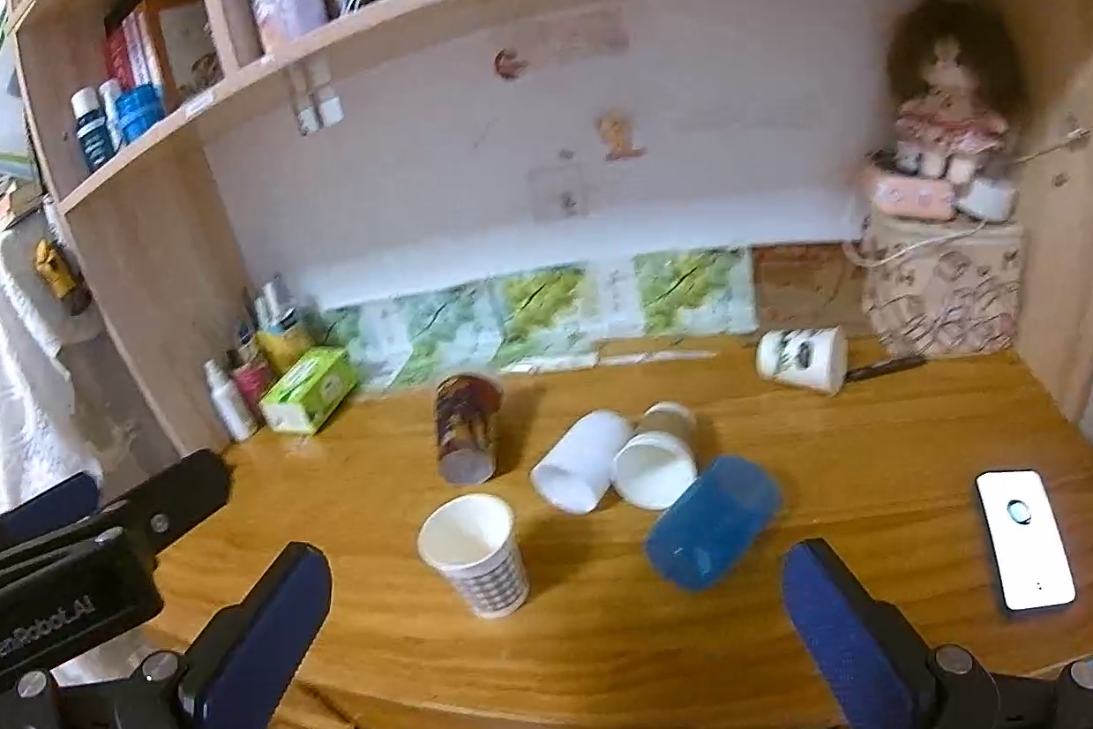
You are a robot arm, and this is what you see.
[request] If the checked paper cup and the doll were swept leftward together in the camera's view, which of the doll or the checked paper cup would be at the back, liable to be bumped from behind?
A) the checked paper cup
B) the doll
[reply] B)
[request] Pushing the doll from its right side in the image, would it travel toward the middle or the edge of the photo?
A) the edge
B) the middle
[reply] B)
